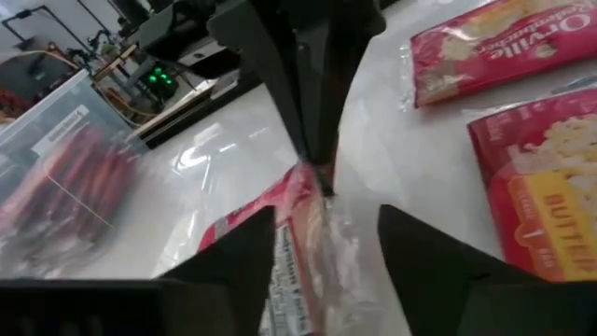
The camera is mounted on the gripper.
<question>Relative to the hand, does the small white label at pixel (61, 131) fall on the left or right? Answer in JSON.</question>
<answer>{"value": "left"}</answer>
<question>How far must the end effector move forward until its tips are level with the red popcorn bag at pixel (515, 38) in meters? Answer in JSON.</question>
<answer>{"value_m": 0.123}</answer>
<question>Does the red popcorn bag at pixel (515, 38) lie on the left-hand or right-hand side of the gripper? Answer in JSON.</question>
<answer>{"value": "right"}</answer>
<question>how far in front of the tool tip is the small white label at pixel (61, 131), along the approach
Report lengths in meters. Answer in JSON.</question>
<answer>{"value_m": 0.249}</answer>
